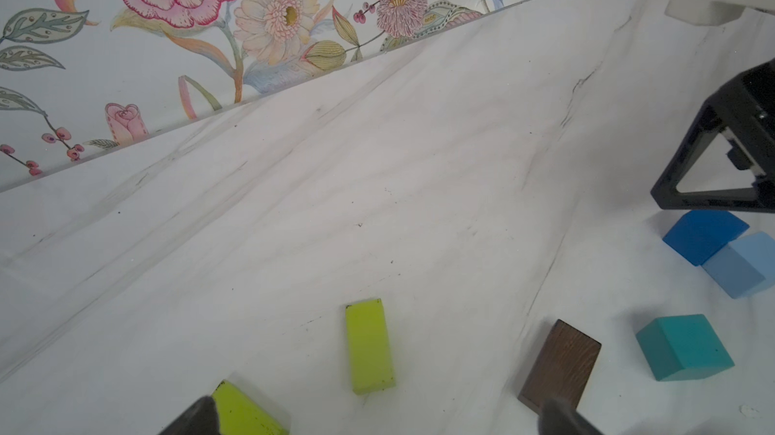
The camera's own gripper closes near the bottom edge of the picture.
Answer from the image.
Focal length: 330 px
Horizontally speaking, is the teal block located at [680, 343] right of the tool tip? Yes.
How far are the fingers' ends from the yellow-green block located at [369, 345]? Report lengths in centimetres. 15.1 centimetres from the fingertips.
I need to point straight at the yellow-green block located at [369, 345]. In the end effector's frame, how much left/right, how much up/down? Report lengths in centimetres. Move the gripper 0.5 centimetres left and 9.3 centimetres down.
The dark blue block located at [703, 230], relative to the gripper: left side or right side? The dark blue block located at [703, 230]? right.
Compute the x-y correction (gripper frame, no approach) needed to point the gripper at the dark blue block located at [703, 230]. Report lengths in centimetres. The sideways and vertical offset from the gripper's axis to the dark blue block located at [703, 230] is 24.4 centimetres right and 2.3 centimetres down.
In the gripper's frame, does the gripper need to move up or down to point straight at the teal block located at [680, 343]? For pointing at the teal block located at [680, 343], the required vertical shift in the gripper frame is down.
